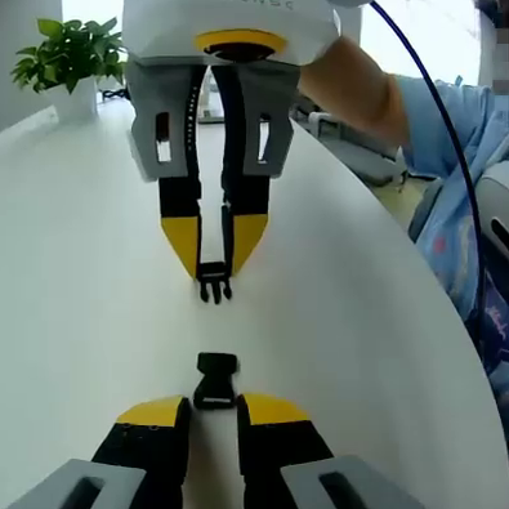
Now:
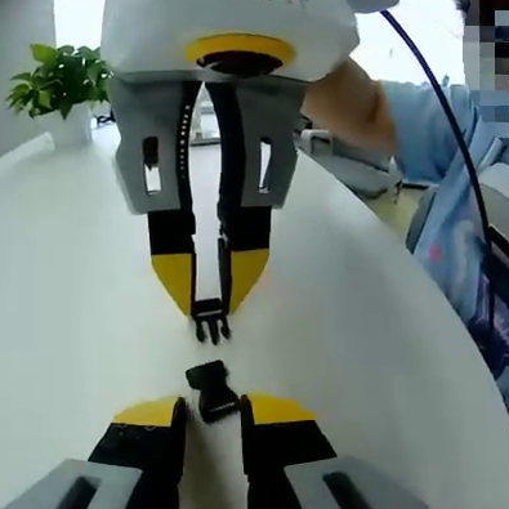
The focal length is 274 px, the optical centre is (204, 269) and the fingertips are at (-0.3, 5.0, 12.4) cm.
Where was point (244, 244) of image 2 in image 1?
[245, 209]
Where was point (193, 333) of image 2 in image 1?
[197, 294]
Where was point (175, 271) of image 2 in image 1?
[182, 233]
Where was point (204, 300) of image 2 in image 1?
[208, 263]
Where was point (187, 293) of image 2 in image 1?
[193, 254]
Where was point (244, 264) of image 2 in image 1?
[245, 227]
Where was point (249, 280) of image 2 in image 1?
[250, 242]
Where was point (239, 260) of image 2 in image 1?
[240, 224]
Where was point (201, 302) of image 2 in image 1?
[206, 264]
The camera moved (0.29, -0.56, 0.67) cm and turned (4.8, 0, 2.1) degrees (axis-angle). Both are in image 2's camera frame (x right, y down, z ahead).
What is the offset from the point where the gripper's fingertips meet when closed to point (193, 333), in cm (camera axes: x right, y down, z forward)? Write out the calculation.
Same point in image 1: (197, 294)
Lens distortion: too large to triangulate
Estimated depth ≈ 15.3 cm
Right of the camera ≈ -0.7 cm
Down from the camera ≈ 3.7 cm
Offset = (right, down, depth) − fingertips = (-0.7, 3.7, 15.3) − (-0.3, 5.0, 12.4) = (-0.4, -1.3, 2.9) cm
Would the fingertips close on that exact spot? no
